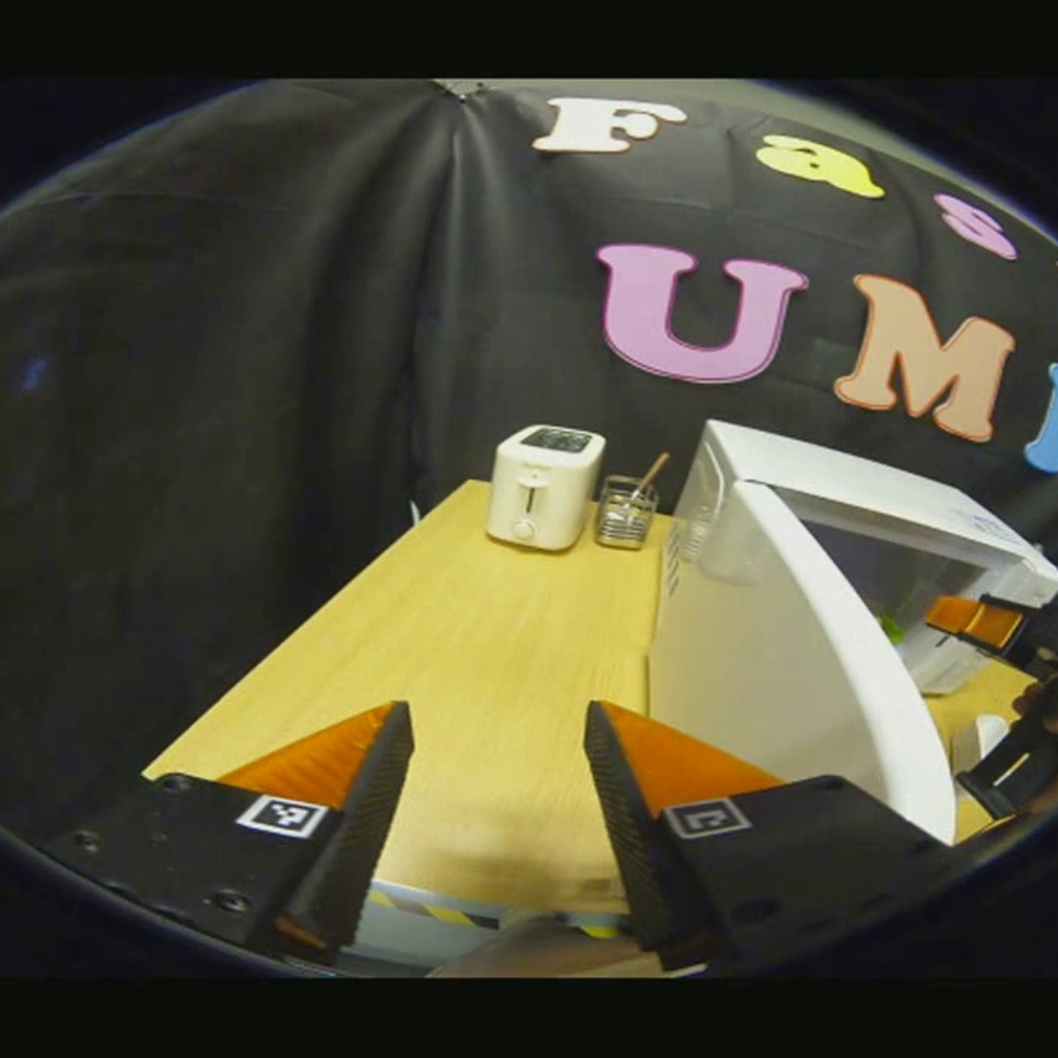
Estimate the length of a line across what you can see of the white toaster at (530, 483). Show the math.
Physical size ≈ 12.8 cm
Edge pixels: (493, 476), (592, 496)
Size in the image = √((592 - 493)² + (496 - 476)²) = 101 px
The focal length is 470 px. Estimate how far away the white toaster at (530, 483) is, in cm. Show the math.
Depth = focal length × physical size / size in the image = 470 × 12.8 / 101 = 59.6 cm
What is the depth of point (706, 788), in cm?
8.4
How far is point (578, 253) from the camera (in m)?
0.607
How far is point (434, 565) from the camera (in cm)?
55.4
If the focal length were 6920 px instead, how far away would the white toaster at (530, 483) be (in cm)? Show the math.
Depth = focal length × physical size / size in the image = 6920 × 12.8 / 101 = 877.0 cm
